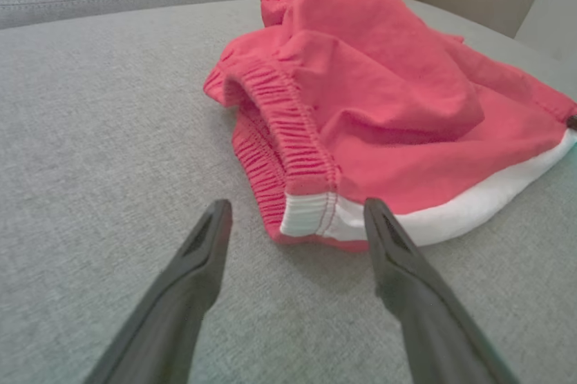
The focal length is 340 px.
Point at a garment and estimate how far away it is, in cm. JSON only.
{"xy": [385, 114], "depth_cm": 15.4}
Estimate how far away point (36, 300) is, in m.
0.106
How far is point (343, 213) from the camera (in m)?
0.118
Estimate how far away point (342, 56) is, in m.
0.153
